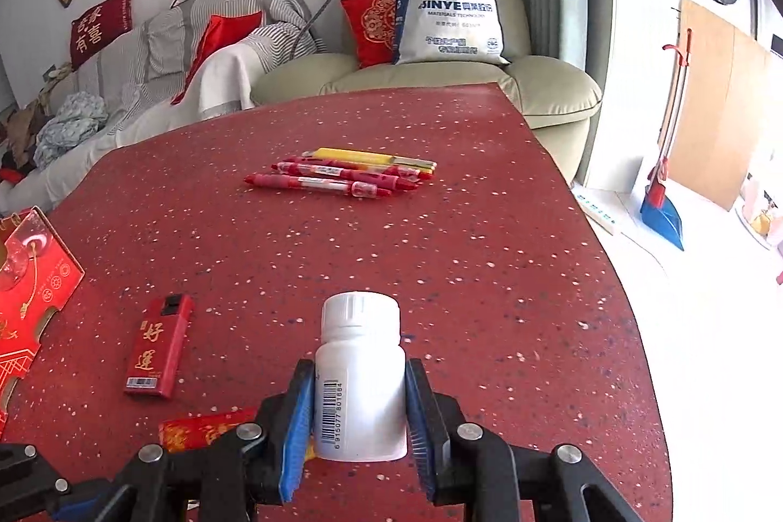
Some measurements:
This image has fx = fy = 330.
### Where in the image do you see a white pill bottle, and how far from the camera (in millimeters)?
(359, 377), 97 mm

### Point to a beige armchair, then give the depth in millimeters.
(432, 75), 722 mm

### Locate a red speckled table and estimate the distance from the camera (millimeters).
(465, 249), 193 mm

